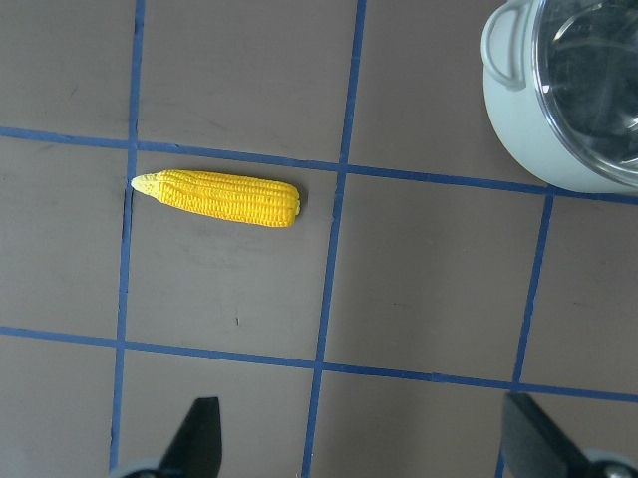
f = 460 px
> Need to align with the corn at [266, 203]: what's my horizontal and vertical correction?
Go 0.070 m to the left and 0.062 m up.
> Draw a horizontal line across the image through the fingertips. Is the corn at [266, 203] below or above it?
In the image, the corn at [266, 203] is above the fingertips.
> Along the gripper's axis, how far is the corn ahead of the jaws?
Looks like 0.331 m.
